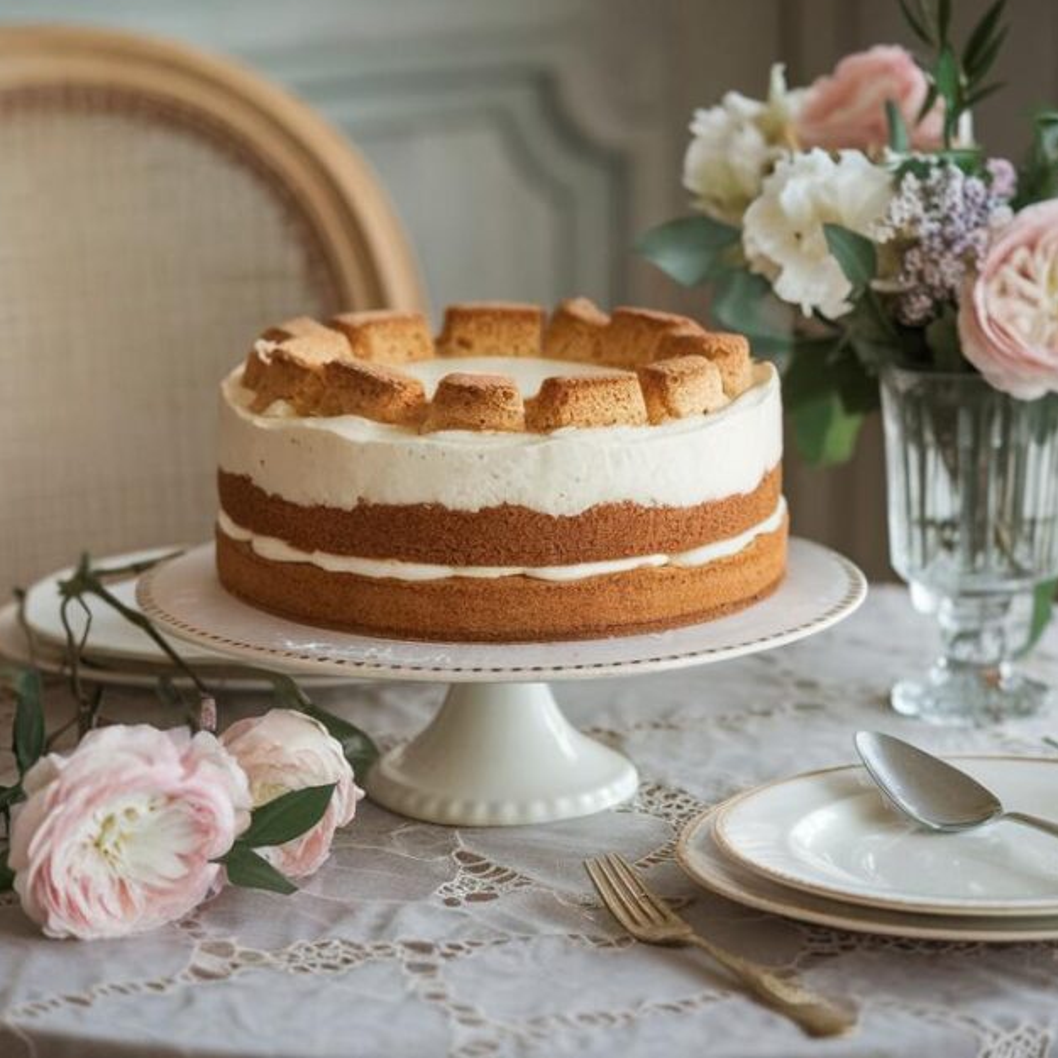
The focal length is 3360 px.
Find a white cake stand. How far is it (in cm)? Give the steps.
Location: (495, 684)
Edge pixels: (166, 630), (860, 600)
Span in the image = sqrt((860 - 166)^2 + (630 - 600)^2) = 695 px
Real span ≈ 28.3 cm
Distance = focal length * real span / span in the image = 3360 * 28.3 / 695 = 136.8 cm
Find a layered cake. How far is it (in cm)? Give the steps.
Location: (500, 474)
Edge pixels: (222, 474), (779, 474)
Span in the image = 779 - 222 = 557 px
Real span ≈ 22.2 cm
Distance = focal length * real span / span in the image = 3360 * 22.2 / 557 = 133.9 cm
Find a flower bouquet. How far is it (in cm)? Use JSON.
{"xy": [987, 297], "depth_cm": 139.4}
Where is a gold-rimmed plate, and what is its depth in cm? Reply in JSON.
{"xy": [989, 928], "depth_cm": 119.5}
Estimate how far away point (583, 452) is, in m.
1.31
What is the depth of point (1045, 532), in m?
1.50
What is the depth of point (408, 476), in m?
1.31
